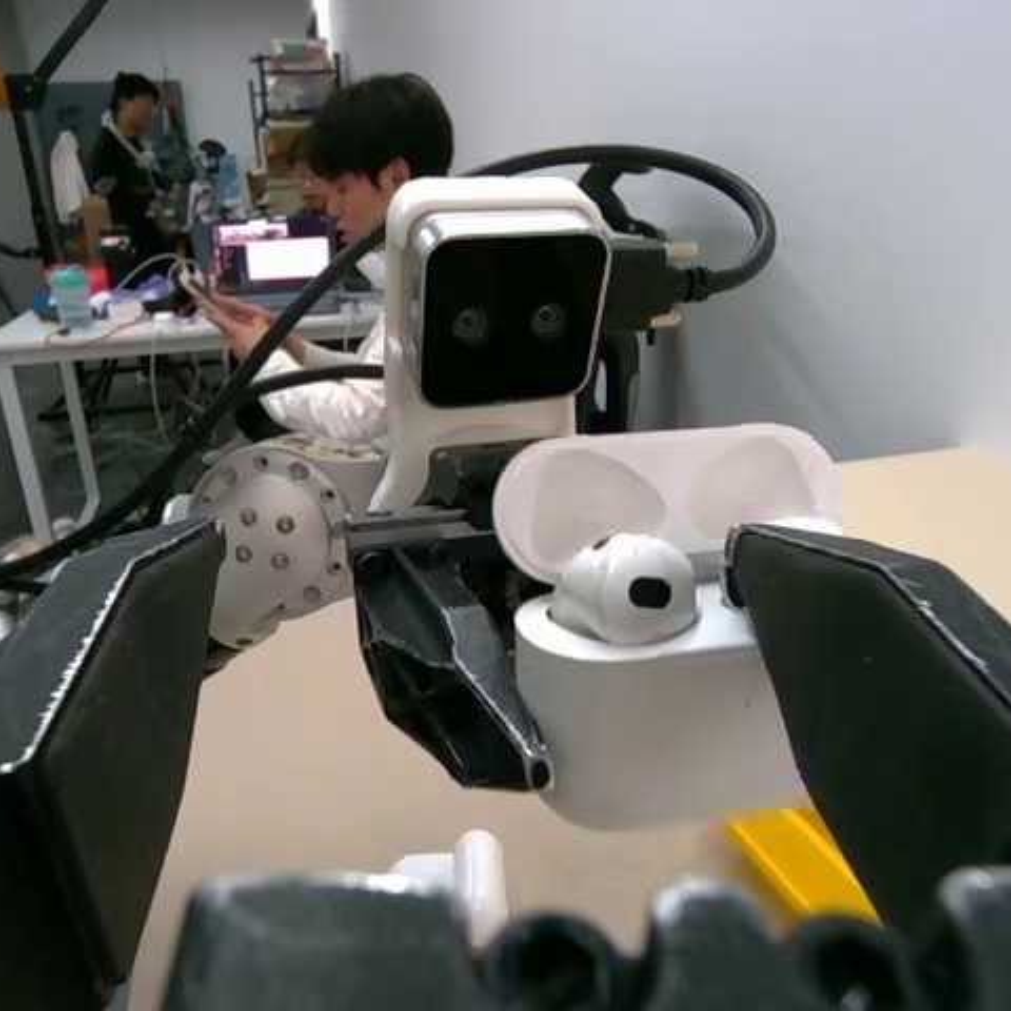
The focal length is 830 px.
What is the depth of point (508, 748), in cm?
12.1
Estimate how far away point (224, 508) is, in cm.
25.1
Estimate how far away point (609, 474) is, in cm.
12.9
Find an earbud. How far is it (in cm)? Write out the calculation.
Location: (628, 588)
Edges: (554, 589), (694, 589)
Apparent size = 694 − 554 = 140 px
Real size ≈ 1.9 cm
Distance from the camera = focal length × real size ÷ apparent size = 830 × 1.9 ÷ 140 = 11.3 cm
